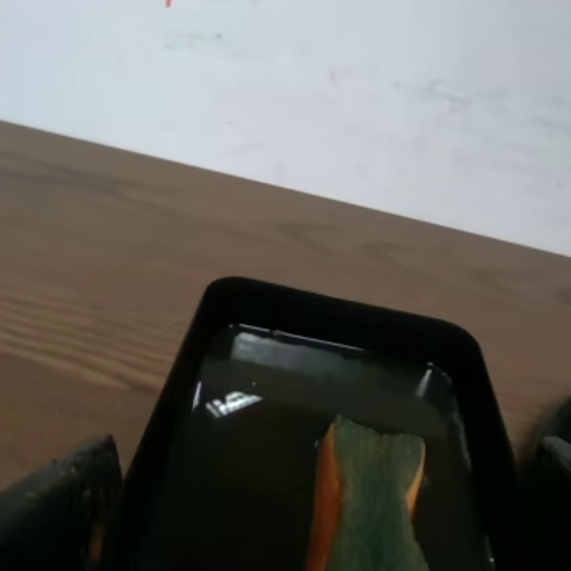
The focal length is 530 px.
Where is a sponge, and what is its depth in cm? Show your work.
Location: (368, 490)
Endpoints: (313, 492), (418, 492)
Size in pixels = 418 − 313 = 105 px
Physical size ≈ 5.1 cm
Depth = focal length × physical size ÷ size in pixels = 530 × 5.1 ÷ 105 = 25.7 cm
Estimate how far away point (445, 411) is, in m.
0.351
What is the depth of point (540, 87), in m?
0.520
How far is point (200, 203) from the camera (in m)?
0.525
